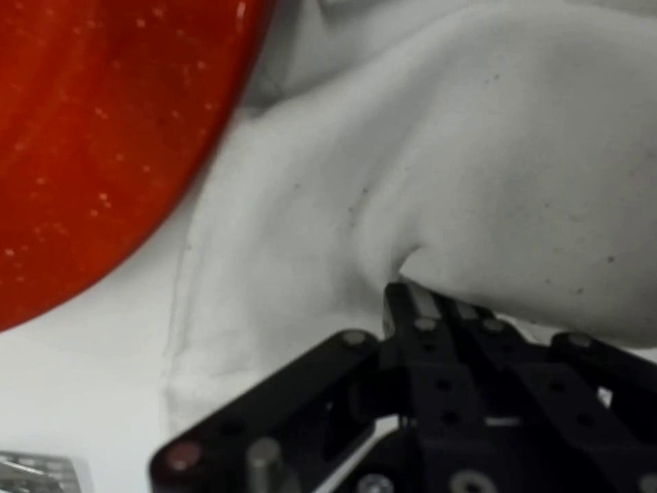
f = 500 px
<question>what is distance between the point at (350, 27) and the point at (207, 465)
Give it in centimetres. Roughly is fine.</question>
<answer>Roughly 11cm.</answer>
<question>At what distance from the camera does the point at (207, 465) appear? Give it in centimetres. Roughly is fine.</question>
<answer>Roughly 8cm.</answer>
<question>Estimate the real-world distance between the point at (446, 123) and the point at (164, 144). Give it in centimetres. Roughly is fine.</question>
<answer>Roughly 7cm.</answer>
<question>Is it the point at (124, 406) or the point at (164, 144) that's closer to the camera?</question>
<answer>The point at (164, 144).</answer>
